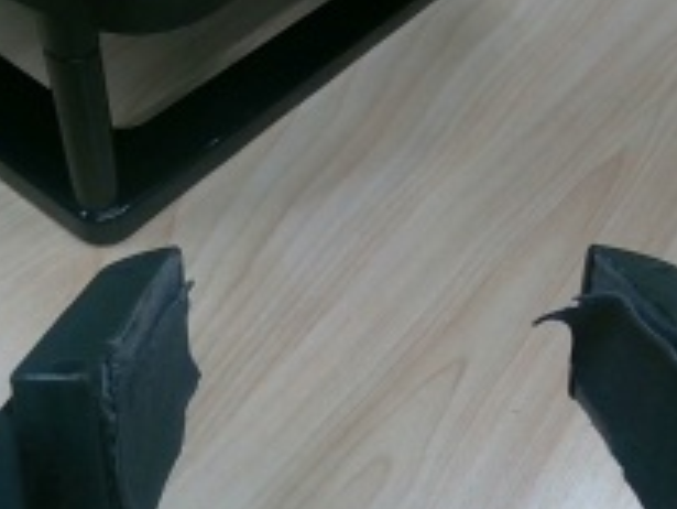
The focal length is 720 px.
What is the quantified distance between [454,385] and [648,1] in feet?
0.95

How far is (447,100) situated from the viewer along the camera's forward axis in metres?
0.34

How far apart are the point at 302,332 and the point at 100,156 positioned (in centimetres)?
9.0

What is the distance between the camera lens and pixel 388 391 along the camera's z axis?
0.24 meters

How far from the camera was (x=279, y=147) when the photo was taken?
12.10 inches

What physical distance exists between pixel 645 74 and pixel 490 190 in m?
0.13

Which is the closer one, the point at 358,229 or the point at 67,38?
the point at 67,38

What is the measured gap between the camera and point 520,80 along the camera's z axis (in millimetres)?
358

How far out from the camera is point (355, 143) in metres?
0.32

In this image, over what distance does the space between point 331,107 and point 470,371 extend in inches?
5.51

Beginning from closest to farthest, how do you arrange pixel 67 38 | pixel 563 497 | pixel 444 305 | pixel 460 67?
1. pixel 67 38
2. pixel 563 497
3. pixel 444 305
4. pixel 460 67

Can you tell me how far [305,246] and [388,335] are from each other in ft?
0.16

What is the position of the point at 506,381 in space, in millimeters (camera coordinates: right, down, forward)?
(59, 45, 251)

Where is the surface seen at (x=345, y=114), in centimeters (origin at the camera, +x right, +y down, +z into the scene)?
(0.3, -6.2, 32.6)

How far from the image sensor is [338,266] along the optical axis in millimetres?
272

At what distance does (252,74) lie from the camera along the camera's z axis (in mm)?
317

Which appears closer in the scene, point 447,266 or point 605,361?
point 605,361

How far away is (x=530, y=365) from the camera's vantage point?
257 millimetres

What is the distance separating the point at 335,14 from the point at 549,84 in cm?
11.0

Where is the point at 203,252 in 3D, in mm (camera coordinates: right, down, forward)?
(-50, 0, 268)

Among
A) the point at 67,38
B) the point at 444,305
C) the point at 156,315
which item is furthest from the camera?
the point at 444,305

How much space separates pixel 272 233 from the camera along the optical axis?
278 mm

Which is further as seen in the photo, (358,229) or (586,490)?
(358,229)
